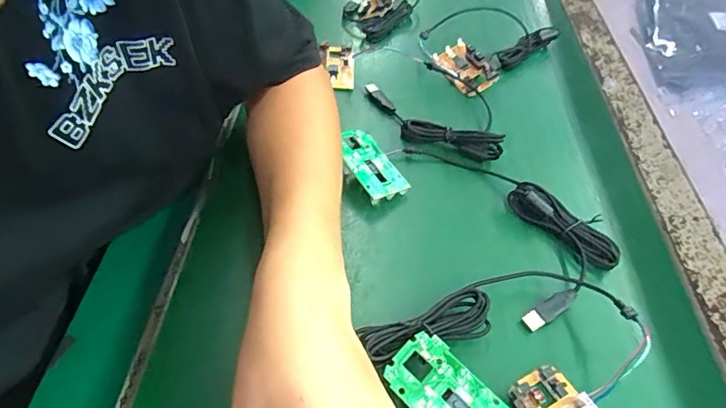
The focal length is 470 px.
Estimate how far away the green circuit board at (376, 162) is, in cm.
41.9
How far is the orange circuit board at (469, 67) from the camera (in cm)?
54.1
